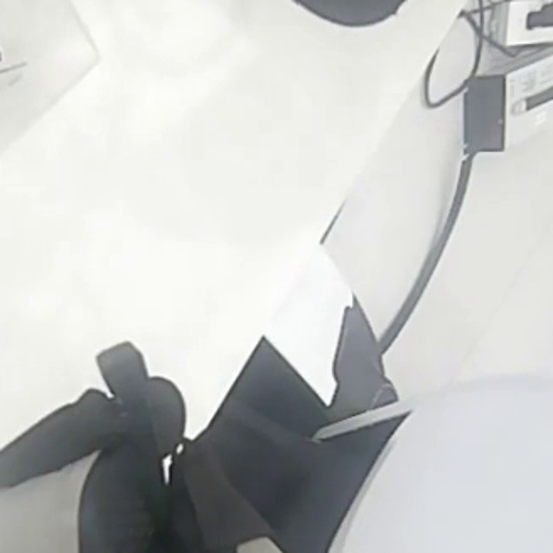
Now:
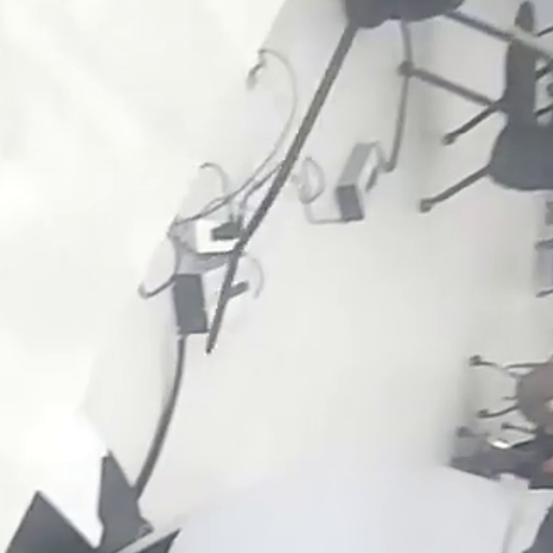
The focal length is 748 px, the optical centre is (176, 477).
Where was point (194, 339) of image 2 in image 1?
[484, 159]
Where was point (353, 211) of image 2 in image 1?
out of view
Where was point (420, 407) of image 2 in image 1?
out of view
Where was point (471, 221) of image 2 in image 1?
out of view
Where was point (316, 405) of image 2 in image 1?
out of view
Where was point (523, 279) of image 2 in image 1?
out of view
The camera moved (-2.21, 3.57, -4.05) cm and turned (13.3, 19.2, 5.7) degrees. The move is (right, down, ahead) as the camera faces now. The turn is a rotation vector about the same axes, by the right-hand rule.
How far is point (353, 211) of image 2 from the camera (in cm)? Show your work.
In image 1: out of view, so can't triangulate
Depth by eye ≈ 236.4 cm
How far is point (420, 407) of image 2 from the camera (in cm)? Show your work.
In image 1: out of view, so can't triangulate
Depth by eye ≈ 335.0 cm
